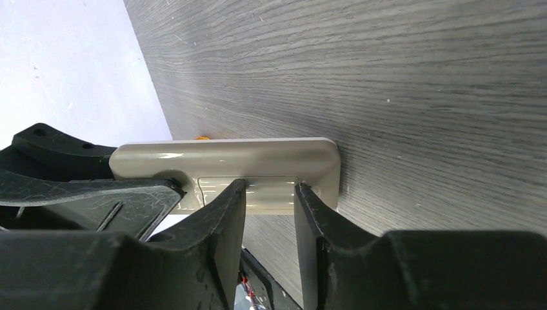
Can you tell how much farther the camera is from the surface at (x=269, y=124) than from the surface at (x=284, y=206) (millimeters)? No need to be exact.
Roughly 52 mm.

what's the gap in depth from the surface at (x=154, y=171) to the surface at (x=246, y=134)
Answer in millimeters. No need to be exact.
Roughly 98 mm.

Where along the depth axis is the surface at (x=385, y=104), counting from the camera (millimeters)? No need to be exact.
Roughly 120 mm.

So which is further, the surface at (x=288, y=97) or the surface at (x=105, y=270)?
The surface at (x=288, y=97).

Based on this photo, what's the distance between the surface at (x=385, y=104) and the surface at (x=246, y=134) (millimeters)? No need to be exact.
Roughly 155 mm.

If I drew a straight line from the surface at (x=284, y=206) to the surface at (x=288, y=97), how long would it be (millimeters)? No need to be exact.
Roughly 69 mm.

